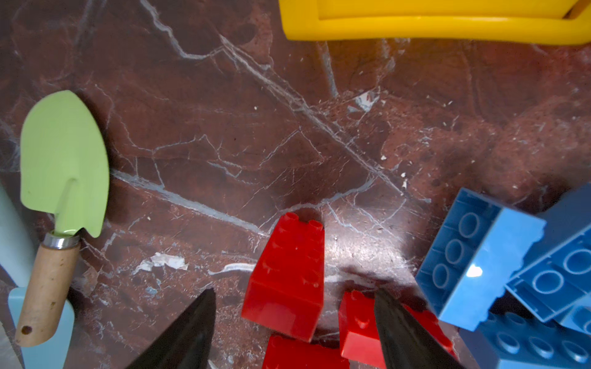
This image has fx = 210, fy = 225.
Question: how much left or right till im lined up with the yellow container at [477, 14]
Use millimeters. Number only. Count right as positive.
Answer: +69

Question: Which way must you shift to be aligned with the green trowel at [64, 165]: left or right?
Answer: left

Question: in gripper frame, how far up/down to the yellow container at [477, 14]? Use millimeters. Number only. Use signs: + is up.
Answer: +106

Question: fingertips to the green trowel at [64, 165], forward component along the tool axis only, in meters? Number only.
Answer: 0.086

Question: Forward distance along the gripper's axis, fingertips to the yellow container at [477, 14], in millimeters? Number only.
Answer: 32

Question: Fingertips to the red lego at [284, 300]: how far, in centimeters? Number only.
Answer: 1.1

